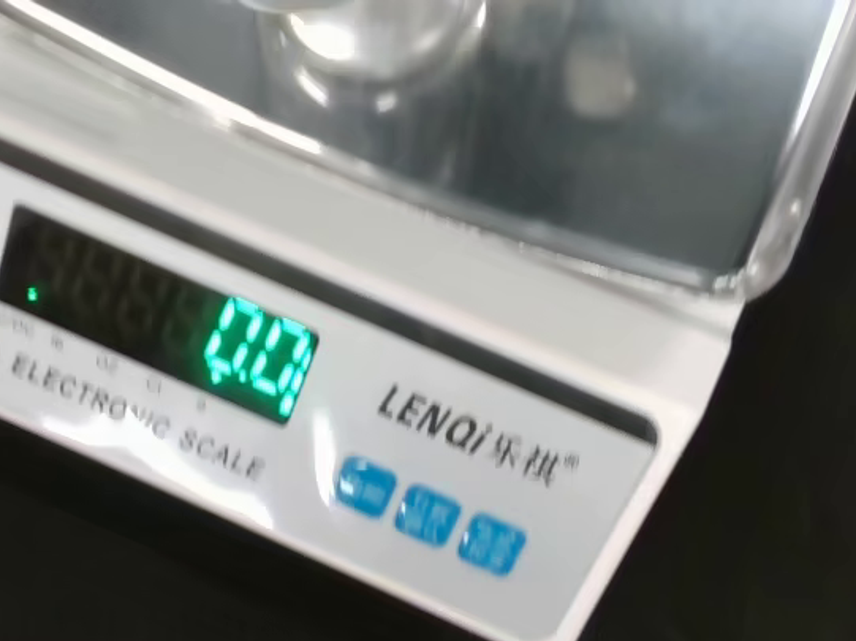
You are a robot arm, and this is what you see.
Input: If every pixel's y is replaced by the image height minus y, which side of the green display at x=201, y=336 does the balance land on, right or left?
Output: Right
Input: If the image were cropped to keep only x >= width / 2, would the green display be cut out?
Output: Yes
